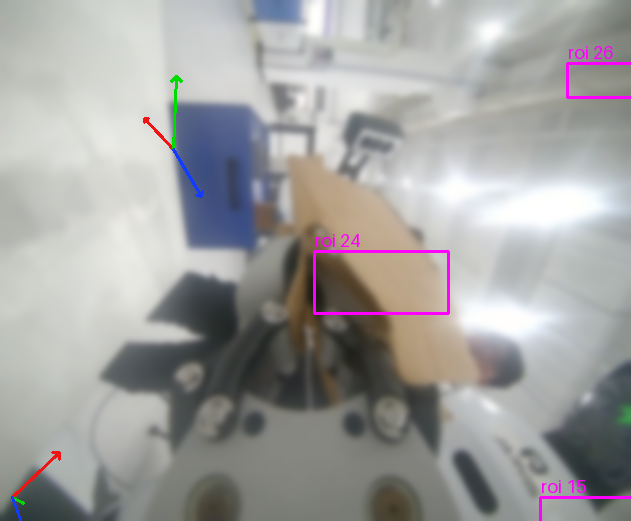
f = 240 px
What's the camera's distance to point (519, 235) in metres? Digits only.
4.06
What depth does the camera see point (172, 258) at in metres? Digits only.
0.52
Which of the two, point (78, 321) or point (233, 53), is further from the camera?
point (233, 53)
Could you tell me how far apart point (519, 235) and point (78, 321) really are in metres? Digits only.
5.61
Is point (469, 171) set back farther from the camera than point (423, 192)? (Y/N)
N
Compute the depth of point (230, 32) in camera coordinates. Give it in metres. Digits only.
3.18
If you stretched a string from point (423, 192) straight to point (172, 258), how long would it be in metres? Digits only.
6.37
